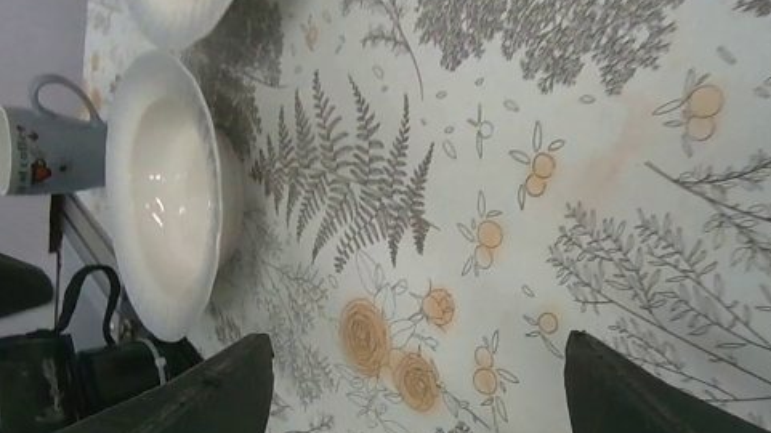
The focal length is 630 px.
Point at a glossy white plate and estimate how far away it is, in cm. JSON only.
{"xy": [172, 172], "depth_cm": 43.5}
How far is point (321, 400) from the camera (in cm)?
35.0
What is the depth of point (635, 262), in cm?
21.0
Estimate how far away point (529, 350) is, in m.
0.244
